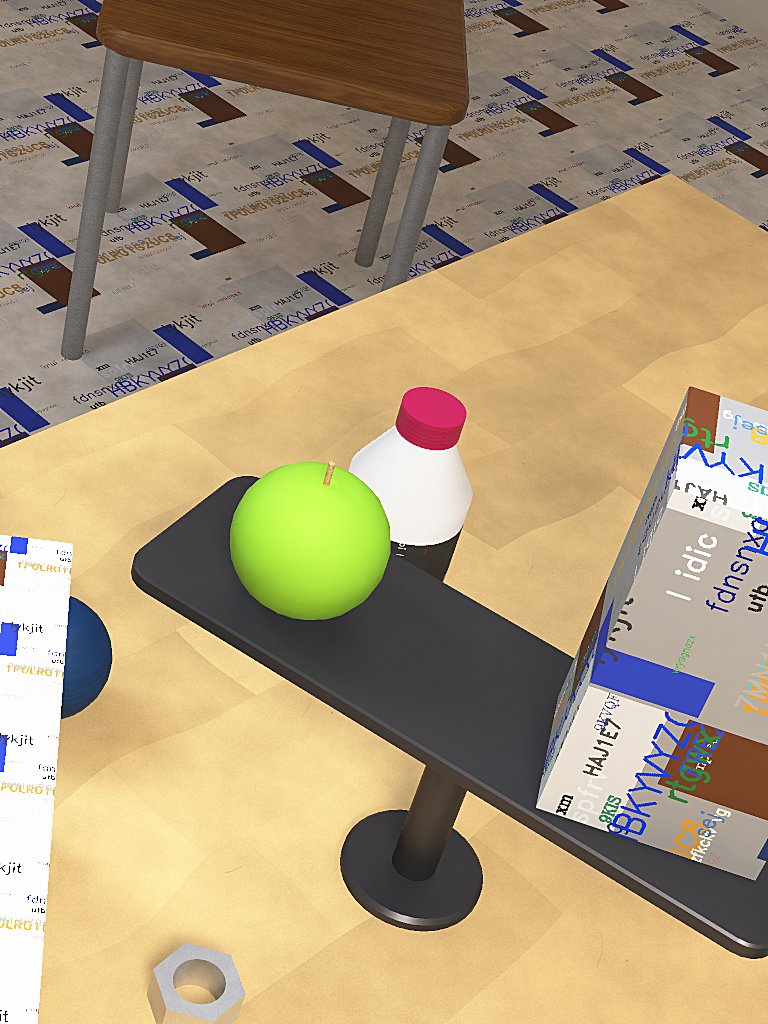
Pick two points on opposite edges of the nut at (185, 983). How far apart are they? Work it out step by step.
Physical span ≈ 3.5 cm
Opposite edges: (149, 983), (241, 983)
Span in the image = 241 − 149 = 92 px
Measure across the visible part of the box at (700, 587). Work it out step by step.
Physical span ≈ 16.9 cm
Opposite edges: (649, 844), (738, 402)
Span in the image = √((738 − 649)² + (844 − 402)²) = 451 px
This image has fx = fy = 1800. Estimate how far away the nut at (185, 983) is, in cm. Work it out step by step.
Depth = focal length × physical span / span in the image = 1800 × 3.5 / 92 = 68.5 cm
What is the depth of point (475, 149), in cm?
304.0
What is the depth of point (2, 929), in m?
0.525
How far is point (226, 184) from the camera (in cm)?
275.1
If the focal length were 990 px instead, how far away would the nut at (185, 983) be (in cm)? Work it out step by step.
Depth = focal length × physical span / span in the image = 990 × 3.5 / 92 = 37.7 cm
